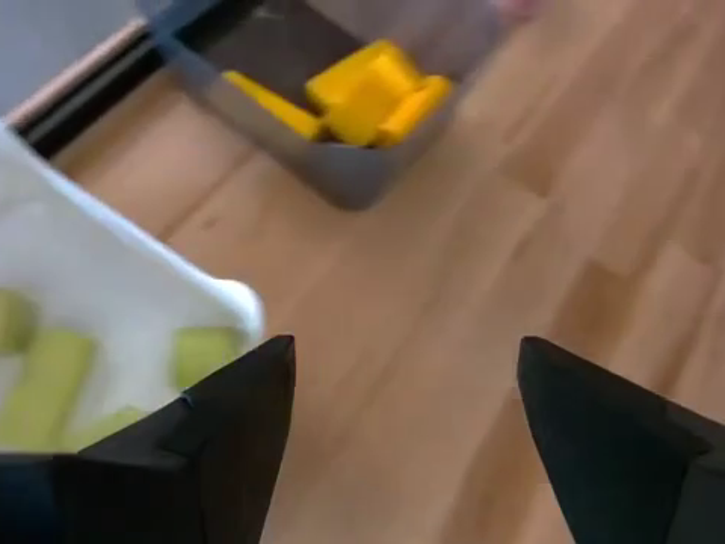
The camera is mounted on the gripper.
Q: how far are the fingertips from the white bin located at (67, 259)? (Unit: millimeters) 256 mm in a straight line.
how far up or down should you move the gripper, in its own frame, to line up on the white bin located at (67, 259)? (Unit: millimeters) Move the gripper 32 mm down.
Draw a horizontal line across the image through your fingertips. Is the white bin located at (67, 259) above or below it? In the image, the white bin located at (67, 259) is above the fingertips.
